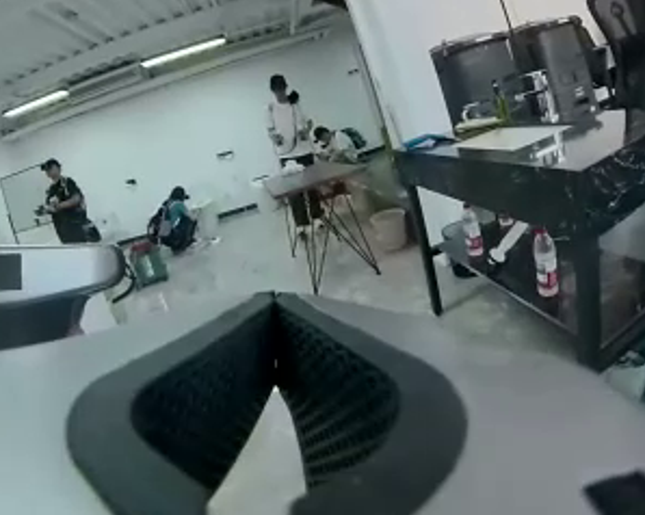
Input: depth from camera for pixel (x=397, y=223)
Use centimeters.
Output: 250.6
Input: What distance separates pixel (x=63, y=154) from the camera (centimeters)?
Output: 411.8
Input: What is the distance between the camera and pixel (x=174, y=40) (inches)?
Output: 129.2
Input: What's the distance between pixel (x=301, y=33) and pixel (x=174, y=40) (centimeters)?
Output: 191.6
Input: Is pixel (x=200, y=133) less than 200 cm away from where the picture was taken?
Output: No
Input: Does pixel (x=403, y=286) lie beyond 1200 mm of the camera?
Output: Yes
